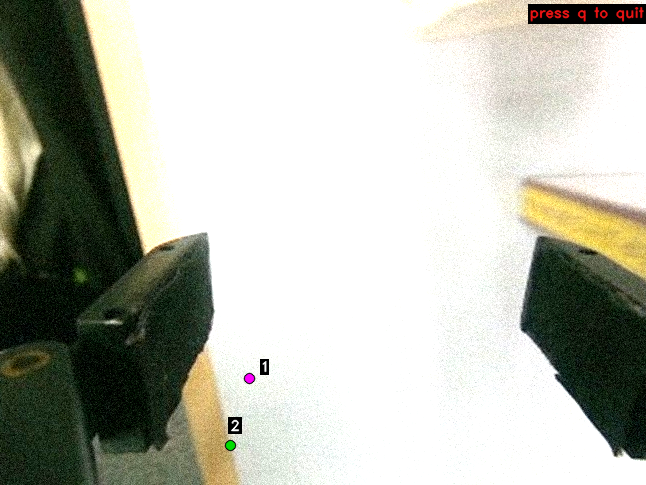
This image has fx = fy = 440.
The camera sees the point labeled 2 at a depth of 10.8 inches.
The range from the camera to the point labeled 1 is 10.3 inches.
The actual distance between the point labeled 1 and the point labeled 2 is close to 1.9 inches.
